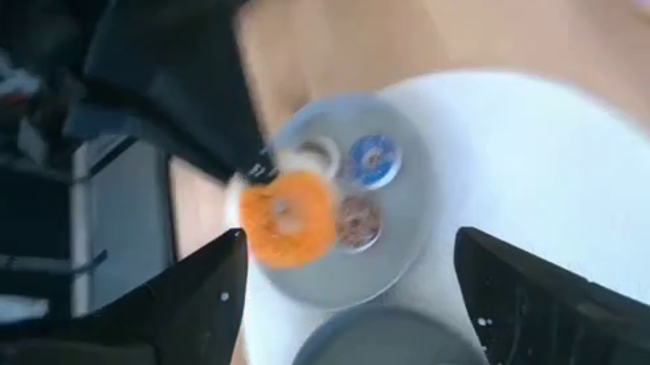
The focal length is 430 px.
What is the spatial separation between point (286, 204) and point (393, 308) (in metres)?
0.197

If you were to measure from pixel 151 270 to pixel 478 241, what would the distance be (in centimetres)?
51.3

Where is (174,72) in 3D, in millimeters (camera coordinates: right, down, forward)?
(-51, -38, 144)

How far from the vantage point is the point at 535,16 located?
34.4 centimetres

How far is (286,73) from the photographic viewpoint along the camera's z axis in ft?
1.620

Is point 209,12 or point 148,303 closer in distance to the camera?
point 148,303

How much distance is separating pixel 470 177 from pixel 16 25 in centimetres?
30.1

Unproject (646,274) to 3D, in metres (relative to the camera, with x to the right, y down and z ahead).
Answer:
(0.197, 0.056, 0.266)

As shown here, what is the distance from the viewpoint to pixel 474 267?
9.4 cm

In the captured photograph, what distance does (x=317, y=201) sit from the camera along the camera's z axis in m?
0.172

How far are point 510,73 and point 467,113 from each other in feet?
0.144

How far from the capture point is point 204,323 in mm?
77

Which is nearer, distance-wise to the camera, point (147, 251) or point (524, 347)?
point (524, 347)

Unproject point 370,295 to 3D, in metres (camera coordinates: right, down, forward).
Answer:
(0.037, 0.093, 0.356)

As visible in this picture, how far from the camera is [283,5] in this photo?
0.526 metres

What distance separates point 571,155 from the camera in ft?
1.000

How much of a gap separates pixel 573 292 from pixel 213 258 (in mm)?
64

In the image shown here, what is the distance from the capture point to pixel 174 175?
0.564 metres

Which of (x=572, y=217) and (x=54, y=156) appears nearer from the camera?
(x=54, y=156)

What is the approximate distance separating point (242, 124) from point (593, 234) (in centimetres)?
24.9

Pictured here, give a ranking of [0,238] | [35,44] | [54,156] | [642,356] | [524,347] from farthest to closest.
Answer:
[0,238] > [54,156] > [35,44] > [524,347] > [642,356]

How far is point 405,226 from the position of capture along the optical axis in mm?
359

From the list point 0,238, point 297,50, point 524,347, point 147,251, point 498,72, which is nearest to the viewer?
point 524,347
